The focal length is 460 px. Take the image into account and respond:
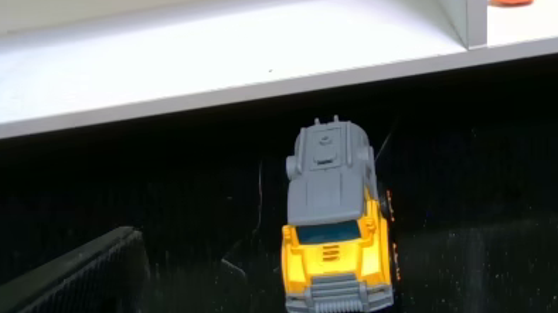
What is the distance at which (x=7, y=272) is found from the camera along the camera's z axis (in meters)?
0.350

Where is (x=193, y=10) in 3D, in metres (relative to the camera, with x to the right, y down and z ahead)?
(-0.083, -0.144, 0.457)

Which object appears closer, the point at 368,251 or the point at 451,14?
the point at 368,251

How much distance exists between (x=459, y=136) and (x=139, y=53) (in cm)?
27.3

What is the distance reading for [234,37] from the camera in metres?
0.375

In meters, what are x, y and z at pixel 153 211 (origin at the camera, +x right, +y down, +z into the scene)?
(-0.094, 0.041, 0.370)

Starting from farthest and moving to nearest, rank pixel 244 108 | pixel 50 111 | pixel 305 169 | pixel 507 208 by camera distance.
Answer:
pixel 244 108
pixel 50 111
pixel 507 208
pixel 305 169

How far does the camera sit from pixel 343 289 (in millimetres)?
236

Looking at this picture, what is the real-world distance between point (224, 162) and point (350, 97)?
0.137m

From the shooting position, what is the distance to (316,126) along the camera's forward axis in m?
0.287

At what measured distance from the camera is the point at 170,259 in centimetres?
32.5

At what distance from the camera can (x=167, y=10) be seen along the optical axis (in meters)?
0.473

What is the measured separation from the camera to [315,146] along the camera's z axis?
0.272 meters

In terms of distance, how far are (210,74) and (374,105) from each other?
16.8 cm

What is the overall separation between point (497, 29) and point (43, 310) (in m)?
0.300

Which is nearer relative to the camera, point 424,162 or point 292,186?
point 292,186

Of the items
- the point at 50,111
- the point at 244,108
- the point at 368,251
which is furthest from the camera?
the point at 244,108

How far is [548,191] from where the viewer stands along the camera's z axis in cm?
29.4

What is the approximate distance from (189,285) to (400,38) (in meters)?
0.214

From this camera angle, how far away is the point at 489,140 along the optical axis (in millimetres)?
350

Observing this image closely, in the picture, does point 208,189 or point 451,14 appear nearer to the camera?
point 451,14

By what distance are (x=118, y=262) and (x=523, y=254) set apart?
0.245 m

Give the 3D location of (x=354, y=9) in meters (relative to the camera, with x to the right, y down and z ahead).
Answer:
(0.063, -0.123, 0.370)
